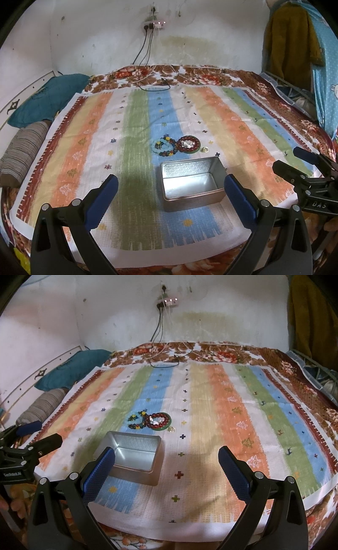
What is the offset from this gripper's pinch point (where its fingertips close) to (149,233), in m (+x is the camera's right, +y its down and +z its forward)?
(-0.045, 0.156, 0.081)

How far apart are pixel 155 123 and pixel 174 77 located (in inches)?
21.97

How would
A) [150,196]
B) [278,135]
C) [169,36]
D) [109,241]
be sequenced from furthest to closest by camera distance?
[169,36]
[278,135]
[150,196]
[109,241]

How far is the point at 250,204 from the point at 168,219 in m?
0.226

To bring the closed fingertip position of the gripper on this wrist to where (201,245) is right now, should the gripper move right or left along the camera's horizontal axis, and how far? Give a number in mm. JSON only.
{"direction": "right", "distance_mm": 58}

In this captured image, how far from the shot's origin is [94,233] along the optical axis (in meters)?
0.192

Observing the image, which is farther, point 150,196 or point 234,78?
point 234,78

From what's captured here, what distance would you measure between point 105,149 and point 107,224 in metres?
0.243

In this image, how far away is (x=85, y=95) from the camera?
0.714 metres

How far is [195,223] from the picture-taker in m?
0.232

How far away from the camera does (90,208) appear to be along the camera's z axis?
0.204ft

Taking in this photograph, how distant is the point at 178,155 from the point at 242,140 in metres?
0.262

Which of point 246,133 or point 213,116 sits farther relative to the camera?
point 213,116

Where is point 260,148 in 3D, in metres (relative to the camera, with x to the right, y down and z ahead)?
(0.349, 0.034, 0.418)

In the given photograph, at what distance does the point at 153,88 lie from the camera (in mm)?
764

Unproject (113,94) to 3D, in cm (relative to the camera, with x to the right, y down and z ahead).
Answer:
(-34.7, -27.6, 70.3)

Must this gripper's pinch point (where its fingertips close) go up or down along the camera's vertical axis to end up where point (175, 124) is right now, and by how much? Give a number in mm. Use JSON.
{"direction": "up", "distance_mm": 94}

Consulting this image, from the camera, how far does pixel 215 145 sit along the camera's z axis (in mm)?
420

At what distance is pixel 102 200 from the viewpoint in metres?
0.080

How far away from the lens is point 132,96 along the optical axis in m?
0.675

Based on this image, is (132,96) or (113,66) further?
(113,66)

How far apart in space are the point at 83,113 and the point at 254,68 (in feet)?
5.166

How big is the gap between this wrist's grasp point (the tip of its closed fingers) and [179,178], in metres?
0.206

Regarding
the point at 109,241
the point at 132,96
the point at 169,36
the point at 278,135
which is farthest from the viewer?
the point at 169,36

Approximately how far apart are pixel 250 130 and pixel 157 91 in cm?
54.3

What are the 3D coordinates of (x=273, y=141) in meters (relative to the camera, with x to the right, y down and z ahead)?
(0.452, 0.010, 0.444)

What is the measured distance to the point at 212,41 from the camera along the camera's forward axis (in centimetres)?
86.0
